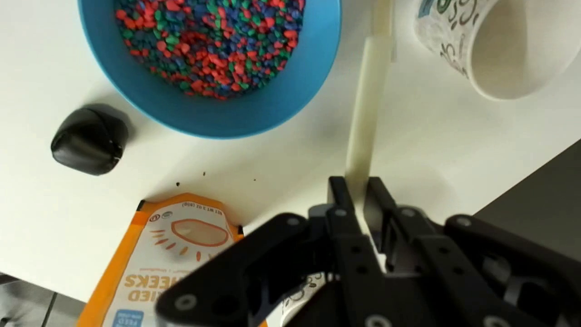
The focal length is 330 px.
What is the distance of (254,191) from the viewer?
0.392 m

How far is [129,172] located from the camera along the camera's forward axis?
0.354 meters

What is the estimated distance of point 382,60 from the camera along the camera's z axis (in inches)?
5.88

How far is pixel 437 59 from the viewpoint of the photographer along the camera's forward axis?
340 mm

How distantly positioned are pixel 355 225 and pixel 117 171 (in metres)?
0.312

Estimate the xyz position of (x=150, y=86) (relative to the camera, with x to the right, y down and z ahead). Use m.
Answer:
(-0.114, -0.063, 0.265)

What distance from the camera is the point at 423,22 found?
0.292m

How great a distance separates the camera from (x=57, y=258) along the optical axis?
0.405 meters

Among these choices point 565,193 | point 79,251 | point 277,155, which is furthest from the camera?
point 565,193

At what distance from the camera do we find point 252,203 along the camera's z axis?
1.316 feet

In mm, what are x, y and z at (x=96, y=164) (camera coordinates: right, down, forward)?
(-171, 0, 290)

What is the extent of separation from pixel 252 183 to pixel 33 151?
0.218m

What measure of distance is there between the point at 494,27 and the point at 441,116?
4.22 inches

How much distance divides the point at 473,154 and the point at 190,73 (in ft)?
1.130

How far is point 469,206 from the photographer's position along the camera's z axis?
0.465m

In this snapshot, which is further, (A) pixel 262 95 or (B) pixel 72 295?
(B) pixel 72 295

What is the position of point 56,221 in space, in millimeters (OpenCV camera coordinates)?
(-266, 64, 375)

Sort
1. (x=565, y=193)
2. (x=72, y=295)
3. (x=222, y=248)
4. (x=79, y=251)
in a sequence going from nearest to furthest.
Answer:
(x=222, y=248) < (x=79, y=251) < (x=72, y=295) < (x=565, y=193)

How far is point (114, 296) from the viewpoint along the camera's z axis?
0.821 ft

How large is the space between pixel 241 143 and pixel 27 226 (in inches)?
10.25

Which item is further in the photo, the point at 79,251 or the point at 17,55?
the point at 79,251

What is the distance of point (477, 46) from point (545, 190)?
0.355 metres
